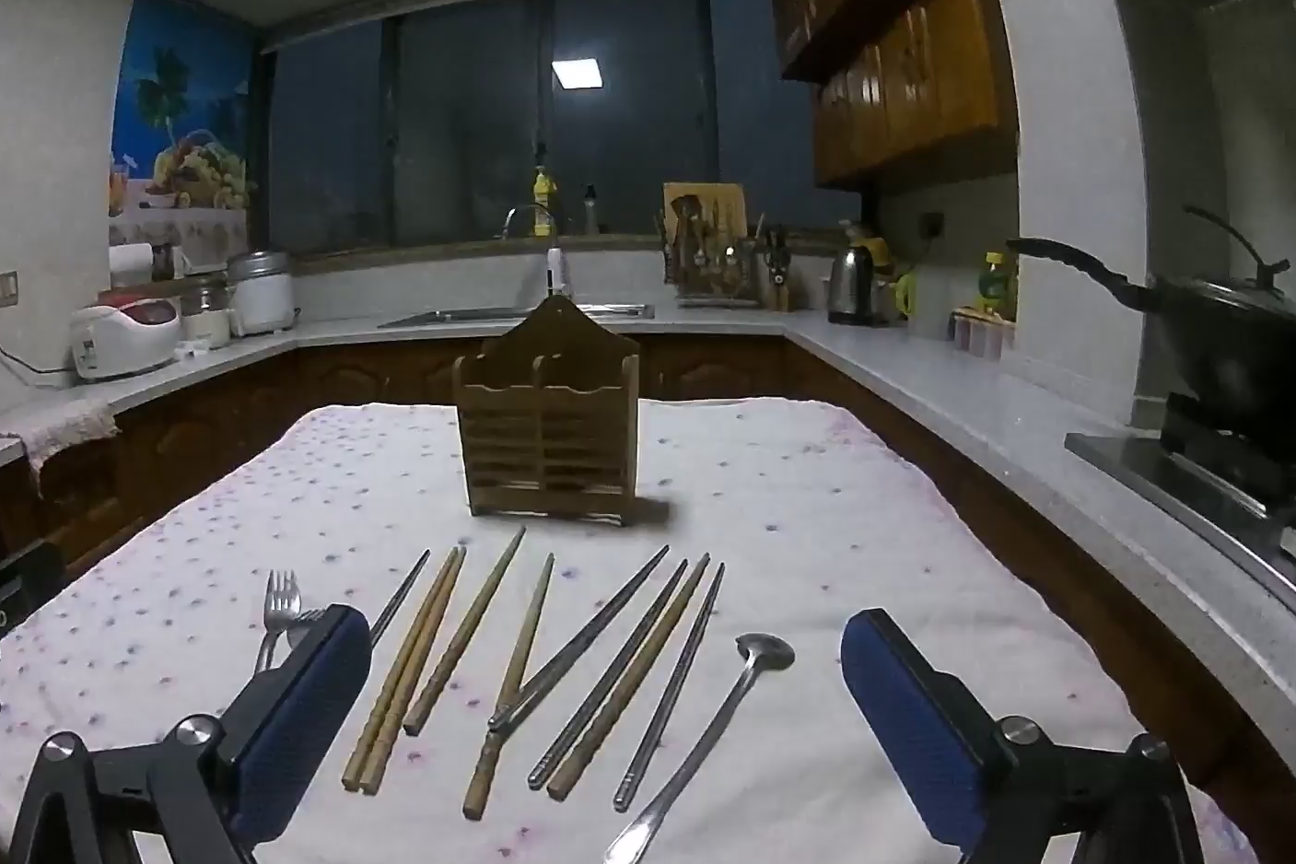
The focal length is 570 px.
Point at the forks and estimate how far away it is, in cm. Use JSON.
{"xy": [280, 612], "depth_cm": 33.7}
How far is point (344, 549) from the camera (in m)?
0.433
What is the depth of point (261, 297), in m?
1.692
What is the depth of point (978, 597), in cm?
32.8
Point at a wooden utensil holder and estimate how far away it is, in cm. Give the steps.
Location: (550, 427)
Endpoints: (543, 514), (547, 299)
Size in the image = √((547 - 543)² + (514 - 299)²) = 215 px
Real size ≈ 19.4 cm
Distance = focal length × real size / size in the image = 570 × 19.4 / 215 = 51.4 cm
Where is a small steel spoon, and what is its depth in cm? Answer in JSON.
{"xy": [706, 736], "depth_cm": 24.9}
